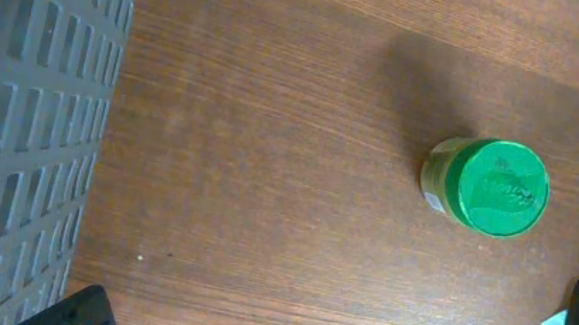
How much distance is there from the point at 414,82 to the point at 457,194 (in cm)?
11.8

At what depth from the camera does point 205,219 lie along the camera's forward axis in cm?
37.5

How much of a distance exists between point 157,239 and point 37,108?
177mm

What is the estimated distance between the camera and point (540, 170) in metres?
0.294

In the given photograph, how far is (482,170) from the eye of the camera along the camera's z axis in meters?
0.294

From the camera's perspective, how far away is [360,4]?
14.54 inches

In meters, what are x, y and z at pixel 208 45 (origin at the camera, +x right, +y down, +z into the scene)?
(-0.062, -0.092, 0.368)

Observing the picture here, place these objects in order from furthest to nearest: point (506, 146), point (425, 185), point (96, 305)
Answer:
point (425, 185), point (506, 146), point (96, 305)

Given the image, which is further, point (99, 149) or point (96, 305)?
point (99, 149)

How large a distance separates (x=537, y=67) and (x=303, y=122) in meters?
0.210

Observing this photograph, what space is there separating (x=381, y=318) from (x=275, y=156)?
163 millimetres

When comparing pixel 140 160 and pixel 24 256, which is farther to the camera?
pixel 140 160

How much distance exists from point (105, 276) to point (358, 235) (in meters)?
0.200

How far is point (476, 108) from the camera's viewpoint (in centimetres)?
37.7

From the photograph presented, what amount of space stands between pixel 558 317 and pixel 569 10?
27.5 centimetres

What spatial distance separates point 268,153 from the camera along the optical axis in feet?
1.226

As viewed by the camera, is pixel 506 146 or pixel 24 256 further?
pixel 506 146

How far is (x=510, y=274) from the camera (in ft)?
1.265

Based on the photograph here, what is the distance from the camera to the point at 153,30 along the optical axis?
1.201 feet

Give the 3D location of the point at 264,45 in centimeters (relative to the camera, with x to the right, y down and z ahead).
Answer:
(-2.0, -9.3, 36.9)

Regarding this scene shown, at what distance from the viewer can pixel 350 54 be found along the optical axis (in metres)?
0.371

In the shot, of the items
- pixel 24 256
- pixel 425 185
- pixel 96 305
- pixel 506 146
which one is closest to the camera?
pixel 96 305

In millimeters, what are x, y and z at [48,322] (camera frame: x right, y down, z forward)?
(-40, 27, 84)
